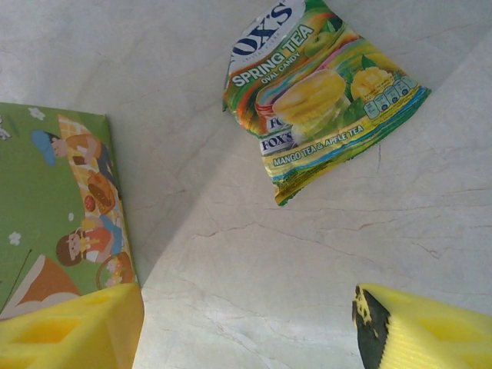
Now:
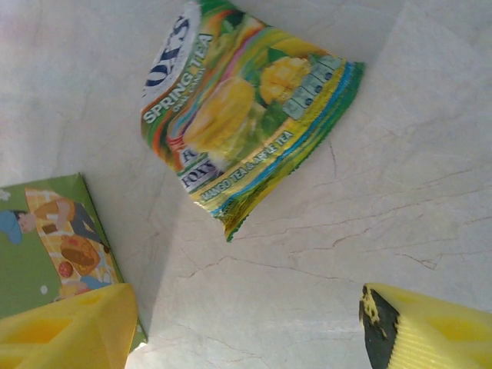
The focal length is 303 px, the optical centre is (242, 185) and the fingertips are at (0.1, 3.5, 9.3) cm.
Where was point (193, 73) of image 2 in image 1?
[285, 55]
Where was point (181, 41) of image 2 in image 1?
[278, 24]
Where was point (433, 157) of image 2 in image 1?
[458, 175]
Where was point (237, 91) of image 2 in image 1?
[331, 82]
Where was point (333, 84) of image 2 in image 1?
[406, 99]
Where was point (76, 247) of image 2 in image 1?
[99, 185]
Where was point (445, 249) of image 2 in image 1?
[450, 244]
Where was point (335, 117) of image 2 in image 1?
[395, 125]
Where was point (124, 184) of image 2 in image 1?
[157, 137]
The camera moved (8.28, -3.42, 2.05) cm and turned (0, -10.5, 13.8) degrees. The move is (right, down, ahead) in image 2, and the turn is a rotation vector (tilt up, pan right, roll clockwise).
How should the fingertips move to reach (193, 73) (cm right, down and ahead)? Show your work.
In image 1: (285, 55)
Lens distortion: small
With the camera's turn undone = (285, 55) rotated by (0, 10.5, -13.8) degrees = (309, 37)
Shift in x = 309 − 193 = 116 px
Pixels from centre = 309 − 242 = 67 px
Depth = (focal length × move right − pixels from centre × move ahead) ÷ shift = (303 × 8.28 − 67 × 2.05) ÷ 116 = (2508.84 − 137.35) ÷ 116 = 2371.49 ÷ 116 = 20.4 cm
Right of the camera = (x − centre x) × depth ÷ focal length = (193 − 242) × 20.4 ÷ 303 = -3.3 cm
Down from the camera = (y − centre y) × depth ÷ focal length = (73 − 185) × 20.4 ÷ 303 = -7.5 cm
From the fingertips = (right, down, depth) − fingertips = (-3.3, -7.5, 20.4) − (0.1, 3.5, 9.3) = (-3.4, -11.0, 11.1) cm
Would the fingertips close on that exact spot? no
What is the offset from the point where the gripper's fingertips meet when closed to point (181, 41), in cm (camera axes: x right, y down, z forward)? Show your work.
In image 1: (278, 24)
Lens distortion: small
With the camera's turn undone = (278, 24) rotated by (0, 10.5, -13.8) degrees = (294, 9)
Shift in x = 294 − 181 = 113 px
Pixels from centre = 294 − 242 = 52 px
Depth = (focal length × move right − pixels from centre × move ahead) ÷ shift = (303 × 8.28 − 52 × 2.05) ÷ 113 = (2508.84 − 106.6) ÷ 113 = 2402.24 ÷ 113 = 21.3 cm
Right of the camera = (x − centre x) × depth ÷ focal length = (181 − 242) × 21.3 ÷ 303 = -4.3 cm
Down from the camera = (y − centre y) × depth ÷ focal length = (41 − 185) × 21.3 ÷ 303 = -10.1 cm
From the fingertips = (right, down, depth) − fingertips = (-4.3, -10.1, 21.3) − (0.1, 3.5, 9.3) = (-4.4, -13.6, 12.0) cm
Would the fingertips close on that exact spot? no
